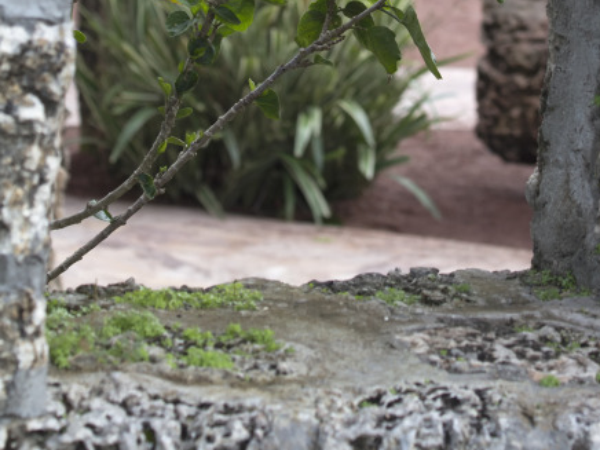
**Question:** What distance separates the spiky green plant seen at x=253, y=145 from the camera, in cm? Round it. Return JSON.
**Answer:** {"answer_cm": 463}

